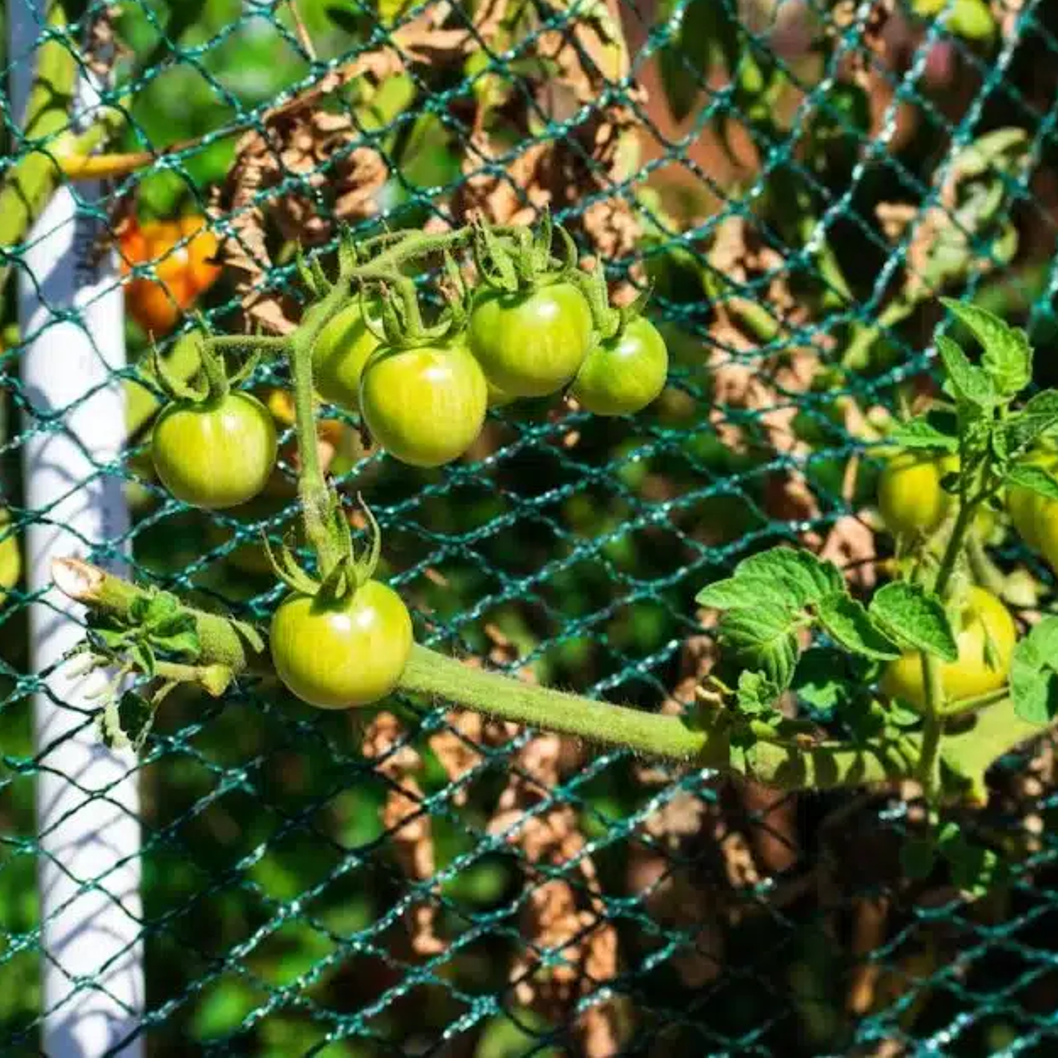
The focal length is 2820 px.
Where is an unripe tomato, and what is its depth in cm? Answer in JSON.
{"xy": [342, 645], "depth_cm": 58.6}
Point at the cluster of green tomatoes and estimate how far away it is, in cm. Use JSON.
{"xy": [410, 424], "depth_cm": 57.7}
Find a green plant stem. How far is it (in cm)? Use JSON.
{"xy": [635, 723], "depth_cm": 66.0}
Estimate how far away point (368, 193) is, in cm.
70.3
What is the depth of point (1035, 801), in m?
0.81
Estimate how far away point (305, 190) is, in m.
0.69
